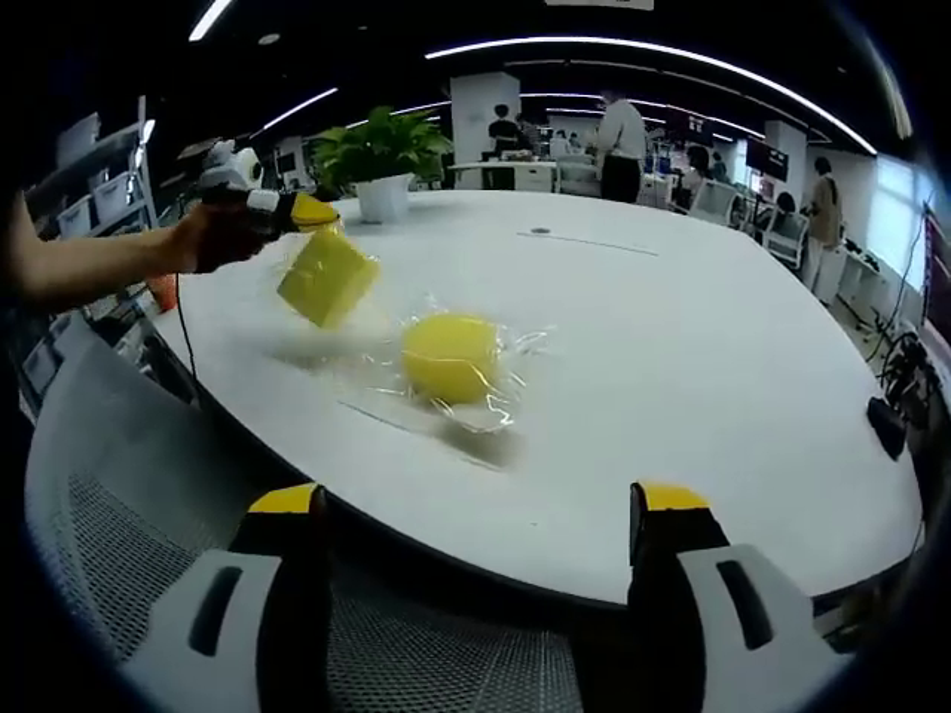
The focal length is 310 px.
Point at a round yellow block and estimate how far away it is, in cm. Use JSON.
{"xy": [450, 360], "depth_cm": 22.0}
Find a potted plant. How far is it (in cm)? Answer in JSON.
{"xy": [375, 156], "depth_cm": 64.1}
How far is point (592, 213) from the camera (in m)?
0.754
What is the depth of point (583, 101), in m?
4.336
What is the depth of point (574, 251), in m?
0.498
